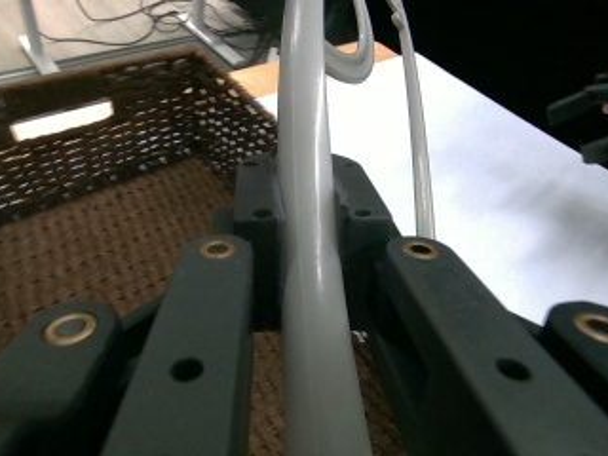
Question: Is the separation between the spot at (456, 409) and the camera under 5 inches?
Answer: Yes

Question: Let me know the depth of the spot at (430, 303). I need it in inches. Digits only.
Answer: 2.7

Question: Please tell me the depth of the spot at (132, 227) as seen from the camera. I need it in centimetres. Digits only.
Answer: 36.6

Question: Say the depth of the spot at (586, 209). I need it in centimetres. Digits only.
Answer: 57.3

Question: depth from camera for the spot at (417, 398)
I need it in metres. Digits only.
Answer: 0.073

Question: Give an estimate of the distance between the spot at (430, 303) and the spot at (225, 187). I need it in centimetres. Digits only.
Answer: 37.7

